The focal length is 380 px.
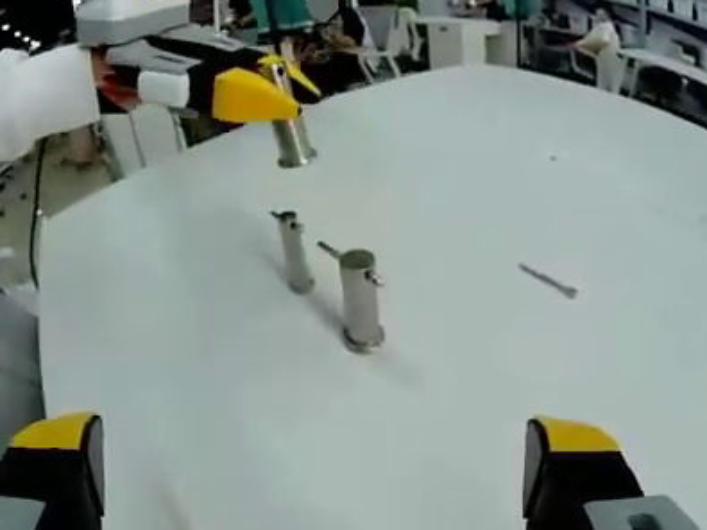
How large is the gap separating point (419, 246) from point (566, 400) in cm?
17.2

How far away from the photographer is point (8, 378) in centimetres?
20.0

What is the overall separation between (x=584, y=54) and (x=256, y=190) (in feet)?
13.57

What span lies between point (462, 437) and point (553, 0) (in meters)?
5.69

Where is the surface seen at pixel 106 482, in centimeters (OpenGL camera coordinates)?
(-13.7, -13.0, -15.8)

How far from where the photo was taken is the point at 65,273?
328 mm

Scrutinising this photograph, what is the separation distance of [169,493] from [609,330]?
293mm

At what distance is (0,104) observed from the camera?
172 millimetres

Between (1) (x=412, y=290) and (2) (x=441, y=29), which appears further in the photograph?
(2) (x=441, y=29)

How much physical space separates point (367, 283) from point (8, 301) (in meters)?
0.34

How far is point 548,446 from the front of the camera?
0.08 m

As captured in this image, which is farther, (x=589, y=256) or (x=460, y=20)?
(x=460, y=20)

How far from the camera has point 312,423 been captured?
0.640 ft

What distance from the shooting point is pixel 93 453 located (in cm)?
7.6

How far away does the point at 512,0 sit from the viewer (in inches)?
115.65

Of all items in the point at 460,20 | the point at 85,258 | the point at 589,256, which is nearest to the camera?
the point at 589,256

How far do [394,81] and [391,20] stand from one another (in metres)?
2.82

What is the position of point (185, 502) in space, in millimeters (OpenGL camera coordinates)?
(-82, -126, -155)

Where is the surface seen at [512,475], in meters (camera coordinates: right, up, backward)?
(0.084, -0.105, -0.159)

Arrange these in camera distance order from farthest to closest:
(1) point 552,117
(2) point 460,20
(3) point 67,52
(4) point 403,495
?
(2) point 460,20 > (1) point 552,117 > (3) point 67,52 > (4) point 403,495

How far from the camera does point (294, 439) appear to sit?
18.8 centimetres

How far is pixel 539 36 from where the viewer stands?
353.2cm

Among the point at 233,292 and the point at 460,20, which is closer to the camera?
the point at 233,292
